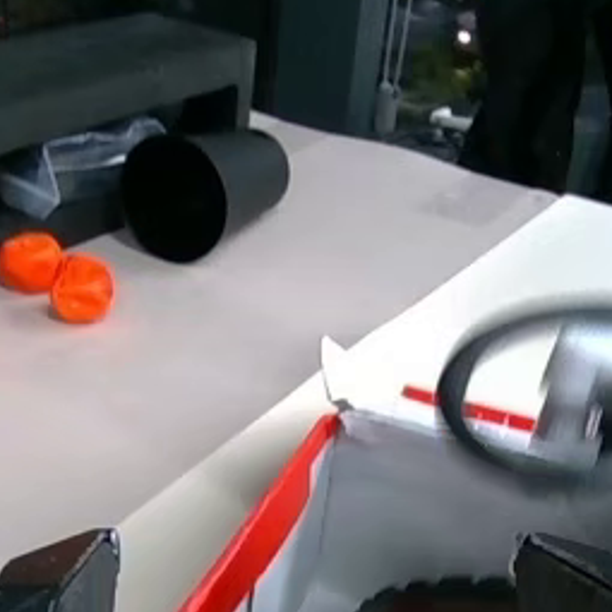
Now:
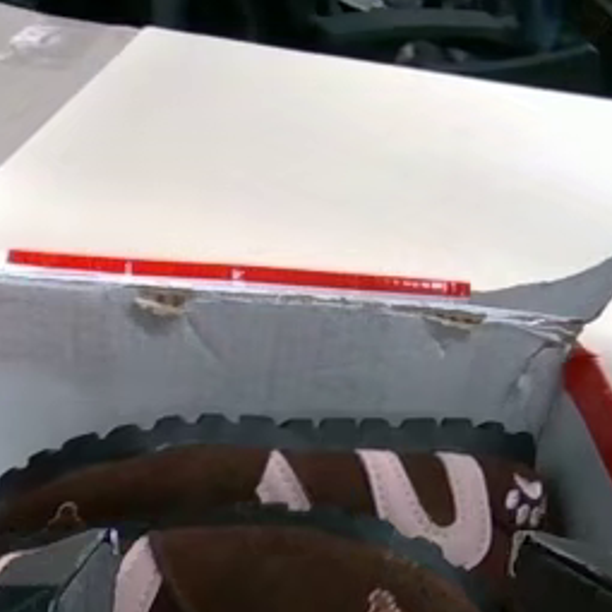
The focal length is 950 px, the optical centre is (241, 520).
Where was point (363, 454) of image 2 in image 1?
out of view
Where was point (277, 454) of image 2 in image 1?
out of view
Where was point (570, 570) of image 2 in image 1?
on the gripper
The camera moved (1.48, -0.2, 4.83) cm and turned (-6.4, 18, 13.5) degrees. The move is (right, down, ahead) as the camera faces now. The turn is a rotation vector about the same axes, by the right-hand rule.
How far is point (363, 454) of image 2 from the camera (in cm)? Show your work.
Match in image 1: out of view, so can't triangulate
Depth by eye ≈ 25.3 cm
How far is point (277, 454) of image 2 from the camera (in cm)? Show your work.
Match in image 1: out of view, so can't triangulate
Depth by eye ≈ 25.0 cm
